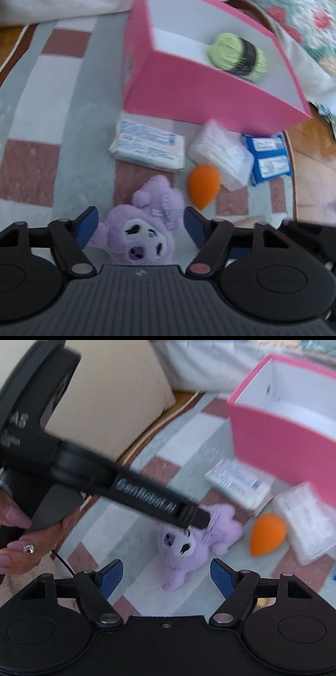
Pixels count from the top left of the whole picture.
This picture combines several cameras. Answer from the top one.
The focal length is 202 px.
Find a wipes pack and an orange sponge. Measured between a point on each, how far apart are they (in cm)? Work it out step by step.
Wipes pack: at (148, 144), depth ≈ 21.9 cm
Orange sponge: at (204, 186), depth ≈ 21.9 cm
Difference across the image ≈ 7.8 cm
Depth difference = 21.9 − 21.9 = 0.0 cm
Total distance = √(difference across the image² + depth difference²) = √(7.8² + 0.0²) = 7.8 cm
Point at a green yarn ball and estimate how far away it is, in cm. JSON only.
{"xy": [237, 55], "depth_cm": 28.3}
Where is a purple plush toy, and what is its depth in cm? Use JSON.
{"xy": [143, 229], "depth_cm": 15.7}
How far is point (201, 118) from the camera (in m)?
0.259
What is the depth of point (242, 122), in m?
0.265
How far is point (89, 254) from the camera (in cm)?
18.5
